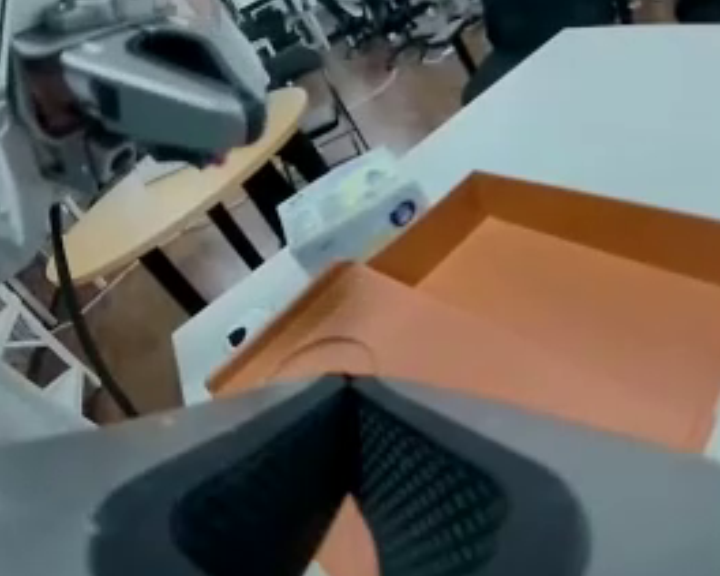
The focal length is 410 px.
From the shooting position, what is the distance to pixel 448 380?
0.216 m

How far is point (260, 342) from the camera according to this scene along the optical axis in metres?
0.312

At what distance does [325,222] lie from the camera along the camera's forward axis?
39.0 centimetres

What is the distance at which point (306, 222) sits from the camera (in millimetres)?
403

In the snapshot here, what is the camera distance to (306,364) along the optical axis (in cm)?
28.2

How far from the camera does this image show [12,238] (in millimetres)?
169
